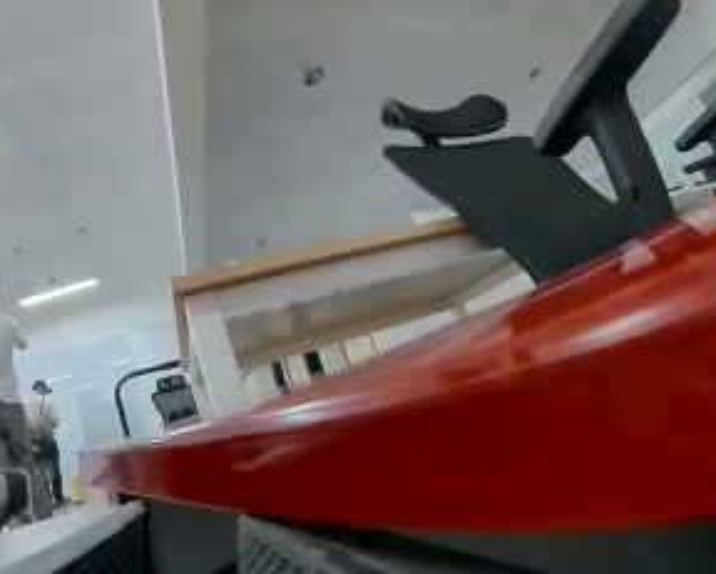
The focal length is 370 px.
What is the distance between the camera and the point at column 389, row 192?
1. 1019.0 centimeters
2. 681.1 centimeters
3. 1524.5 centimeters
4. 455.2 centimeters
2
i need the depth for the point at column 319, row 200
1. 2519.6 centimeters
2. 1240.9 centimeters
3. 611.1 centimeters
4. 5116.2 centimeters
3
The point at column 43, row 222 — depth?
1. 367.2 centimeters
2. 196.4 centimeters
1
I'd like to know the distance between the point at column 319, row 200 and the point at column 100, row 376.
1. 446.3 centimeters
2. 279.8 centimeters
1
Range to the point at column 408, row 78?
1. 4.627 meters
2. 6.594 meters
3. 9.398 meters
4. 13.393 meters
1
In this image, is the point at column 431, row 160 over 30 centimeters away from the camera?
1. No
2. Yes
2
